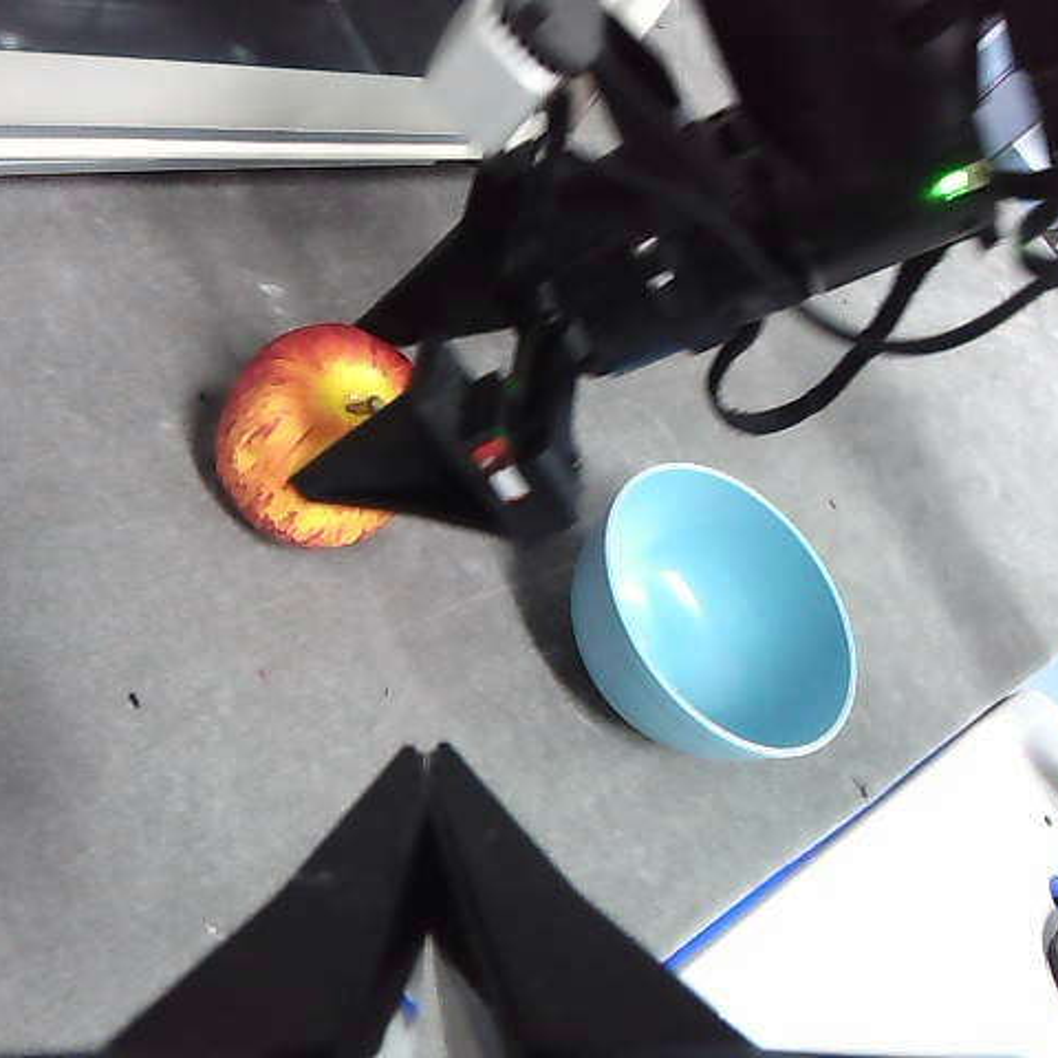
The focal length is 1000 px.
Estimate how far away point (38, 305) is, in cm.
36.4
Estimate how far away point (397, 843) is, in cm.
9.4
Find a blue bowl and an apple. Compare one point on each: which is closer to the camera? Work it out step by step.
Blue bowl: pixel (713, 613), depth ≈ 44.0 cm
Apple: pixel (298, 424), depth ≈ 32.2 cm
Comparison: 32.2 < 44.0
Closer to the camera: apple
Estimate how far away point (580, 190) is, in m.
0.29
